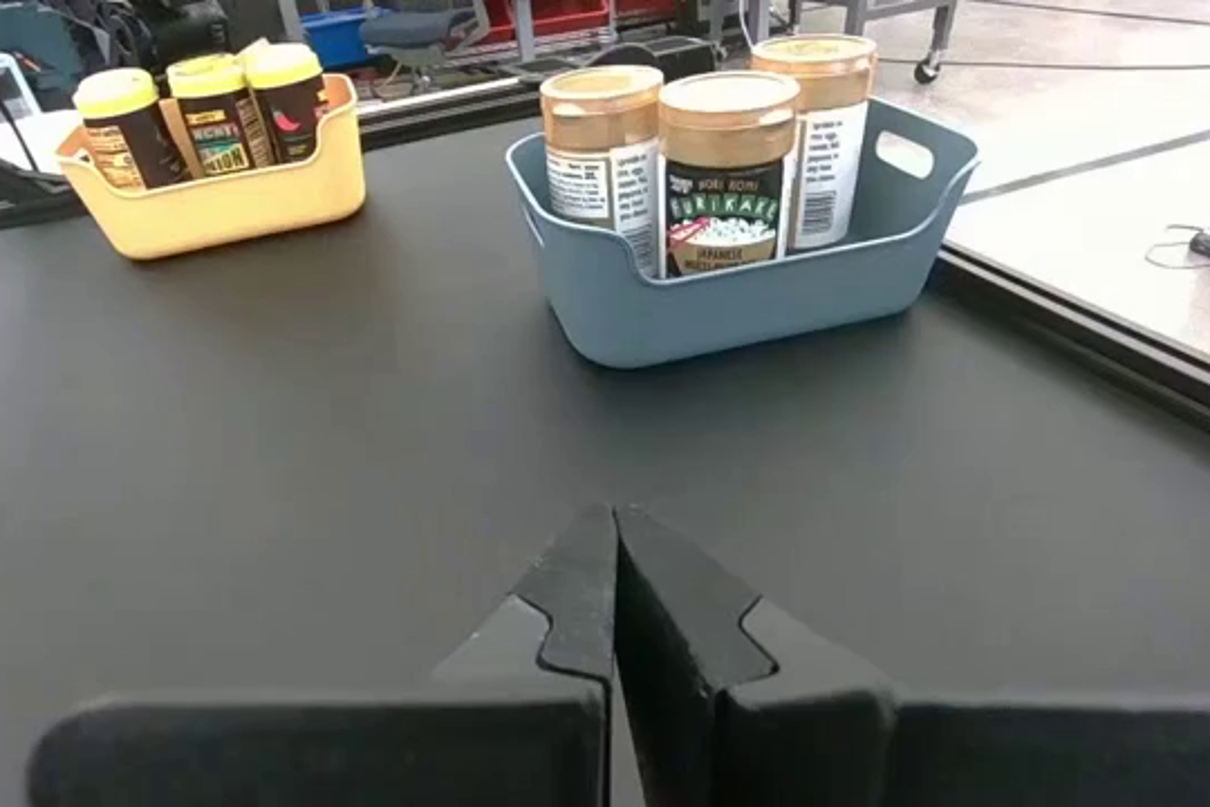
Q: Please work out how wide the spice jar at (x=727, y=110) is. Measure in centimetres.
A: 5.4 centimetres.
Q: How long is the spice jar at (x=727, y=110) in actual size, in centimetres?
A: 8.4 centimetres.
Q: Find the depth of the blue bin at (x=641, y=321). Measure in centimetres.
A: 31.9 centimetres.
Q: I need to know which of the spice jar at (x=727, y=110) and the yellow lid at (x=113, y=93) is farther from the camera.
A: The yellow lid.
